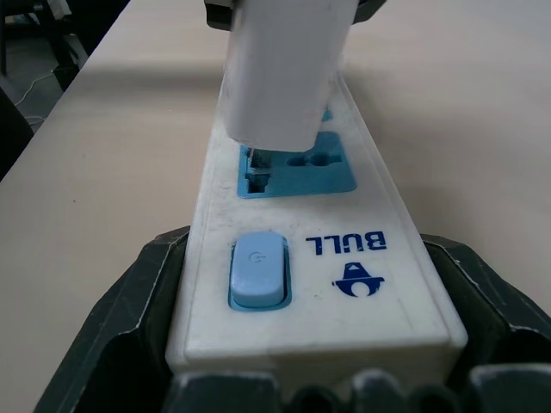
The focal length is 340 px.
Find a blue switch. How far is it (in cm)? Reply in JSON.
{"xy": [256, 279], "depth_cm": 6.7}
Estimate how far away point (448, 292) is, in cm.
7.1
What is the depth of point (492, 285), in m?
0.07
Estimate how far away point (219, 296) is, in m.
0.07
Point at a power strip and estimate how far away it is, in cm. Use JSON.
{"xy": [370, 305], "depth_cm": 6.5}
